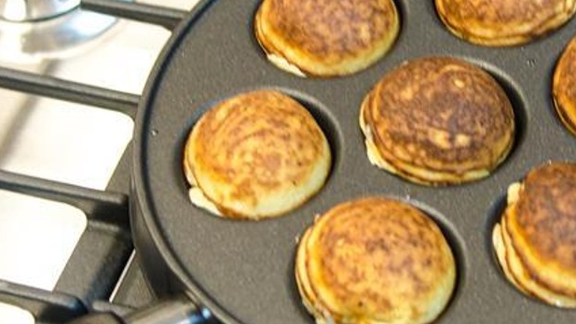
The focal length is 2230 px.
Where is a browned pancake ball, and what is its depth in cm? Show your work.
Pixel: (375, 271)
Opposite edges: (294, 267), (456, 274)
Apparent size = √((456 − 294)² + (274 − 267)²) = 162 px
Actual size ≈ 5.9 cm
Distance from the camera = focal length × actual size ÷ apparent size = 2230 × 5.9 ÷ 162 = 81.2 cm
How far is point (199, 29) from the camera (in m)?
0.902
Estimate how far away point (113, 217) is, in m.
0.882
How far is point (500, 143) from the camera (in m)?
0.861
